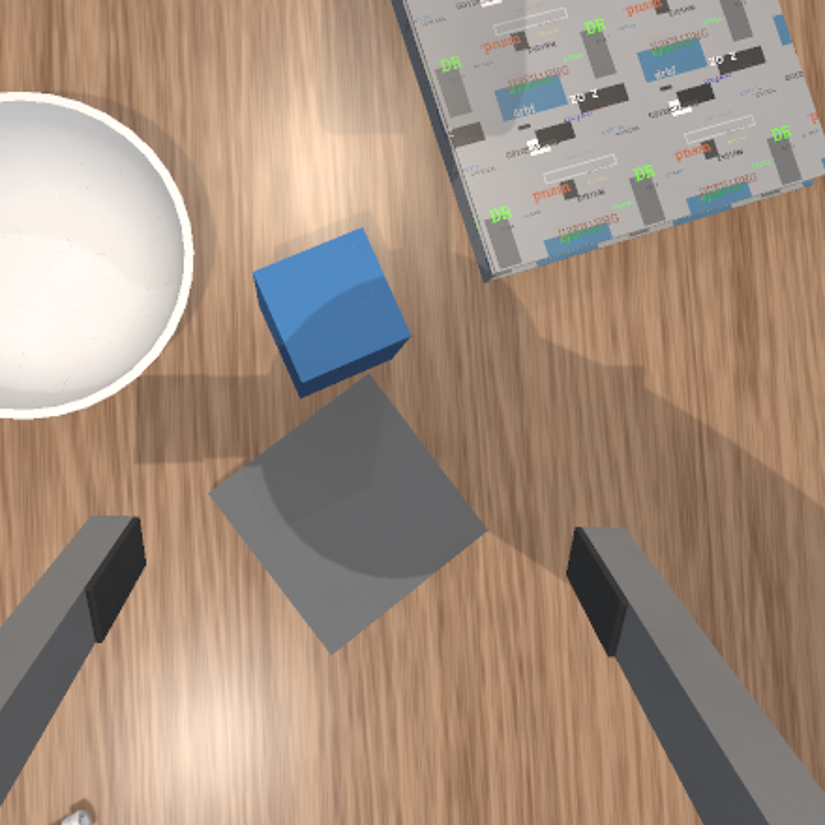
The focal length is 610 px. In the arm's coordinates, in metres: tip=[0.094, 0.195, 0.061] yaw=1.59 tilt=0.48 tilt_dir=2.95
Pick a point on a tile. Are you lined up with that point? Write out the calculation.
Tile: at (349, 512)
Where the gripper would land: (336, 525)
Error right in the image ≈ 0.005 m
Error up in the image ≈ 0.005 m
Image right, in the arm's axes = (cos(yaw), sin(yaw)) = (cos(1.59), sin(1.59)) = (-0.019, 1.000)
Image up, in the arm's axes = (-sin(yaw), cos(yaw)) = (-1.000, -0.019)
Move = error right × image right + error up × image up = 0.005 × (-0.019, 1.000) + 0.005 × (-1.000, -0.019) = (-0.005, 0.005) m
New position = tip + move = (0.094, 0.195) + (-0.005, 0.005) = (0.089, 0.200) m
Distance to move = √((-0.005)² + 0.005²) = 0.007 m
Lined up (within 0.02 m)? 0.007 < 0.02, so yes
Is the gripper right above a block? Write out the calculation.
Block: at (330, 312)
Where the gripper would land: (336, 525)
Error right in the image ≈ -0.006 m
Error up in the image ≈ 0.070 m
Image right, in the arm's axes = (cos(yaw), sin(yaw)) = (cos(1.59), sin(1.59)) = (-0.019, 1.000)
Image up, in the arm's axes = (-sin(yaw), cos(yaw)) = (-1.000, -0.019)
Move = error right × image right + error up × image up = -0.006 × (-0.019, 1.000) + 0.070 × (-1.000, -0.019) = (-0.070, -0.007) m
New position = tip + move = (0.094, 0.195) + (-0.070, -0.007) = (0.024, 0.188) m
Distance to move = √((-0.070)² + (-0.007)²) = 0.070 m
Lined up (within 0.02 m)? 0.070 ≥ 0.02, so no
